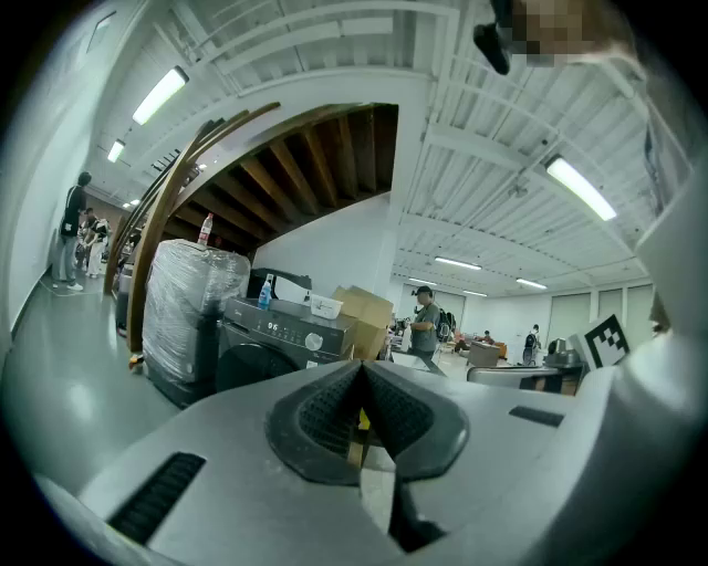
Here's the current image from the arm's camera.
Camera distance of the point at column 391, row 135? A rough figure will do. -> It's about 129 centimetres away.
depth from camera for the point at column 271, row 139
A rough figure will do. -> That's 90 centimetres.
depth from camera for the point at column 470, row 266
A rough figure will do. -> Around 343 centimetres.
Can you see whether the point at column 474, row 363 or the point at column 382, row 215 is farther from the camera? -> It would be the point at column 474, row 363.
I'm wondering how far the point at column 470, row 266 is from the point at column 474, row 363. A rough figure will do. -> 259 centimetres or so.
